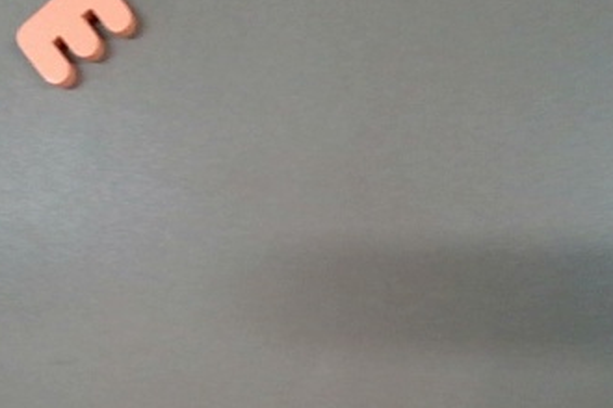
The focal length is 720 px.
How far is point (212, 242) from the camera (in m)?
0.217
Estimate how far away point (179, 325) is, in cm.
22.1
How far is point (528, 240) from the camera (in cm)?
20.8
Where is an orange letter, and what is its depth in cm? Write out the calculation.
Position in the image: (62, 25)
Edges: (51, 0), (100, 58)
Size in the image = √((100 - 51)² + (58 - 0)²) = 76 px
True size ≈ 2.2 cm
Depth = focal length × true size / size in the image = 720 × 2.2 / 76 = 20.8 cm
